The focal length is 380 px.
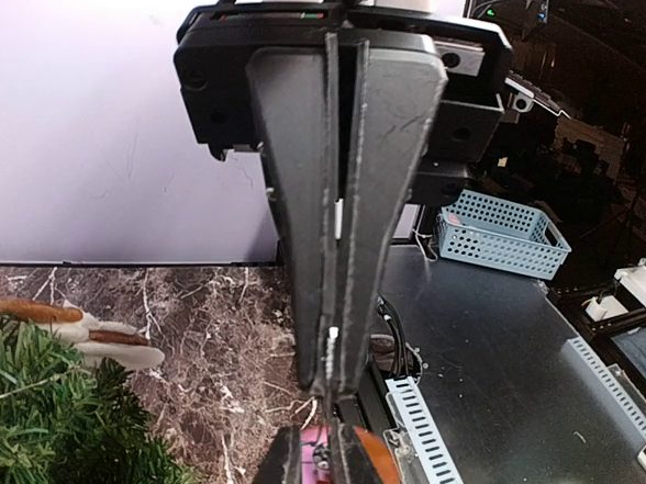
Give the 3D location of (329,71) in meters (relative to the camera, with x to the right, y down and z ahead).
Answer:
(0.002, -0.038, 0.079)

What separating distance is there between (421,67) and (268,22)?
42mm

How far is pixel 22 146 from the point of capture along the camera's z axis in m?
0.481

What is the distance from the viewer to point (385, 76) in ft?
0.260

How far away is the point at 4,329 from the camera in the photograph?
0.138 metres

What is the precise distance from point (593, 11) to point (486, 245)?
3.855 metres

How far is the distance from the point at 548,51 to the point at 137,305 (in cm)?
390.2

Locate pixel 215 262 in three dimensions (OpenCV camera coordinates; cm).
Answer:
(-20.3, 4.0, 69.7)

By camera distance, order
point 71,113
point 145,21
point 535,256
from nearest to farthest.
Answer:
point 145,21 < point 71,113 < point 535,256

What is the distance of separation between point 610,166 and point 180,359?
422.7cm

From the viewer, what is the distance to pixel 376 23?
0.098 meters

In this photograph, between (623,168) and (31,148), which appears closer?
(31,148)

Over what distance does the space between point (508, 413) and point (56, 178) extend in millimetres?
783

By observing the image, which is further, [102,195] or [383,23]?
[102,195]

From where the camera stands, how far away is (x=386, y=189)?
0.077 metres

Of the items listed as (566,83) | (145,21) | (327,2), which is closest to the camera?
(327,2)

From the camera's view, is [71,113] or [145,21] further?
[71,113]

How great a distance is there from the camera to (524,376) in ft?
1.575

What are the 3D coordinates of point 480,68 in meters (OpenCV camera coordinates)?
(0.048, -0.052, 0.099)

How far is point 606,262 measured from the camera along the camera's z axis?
2.449m

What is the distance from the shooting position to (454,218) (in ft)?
2.407

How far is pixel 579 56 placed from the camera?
9.432 ft

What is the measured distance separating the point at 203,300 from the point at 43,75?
1.469 ft
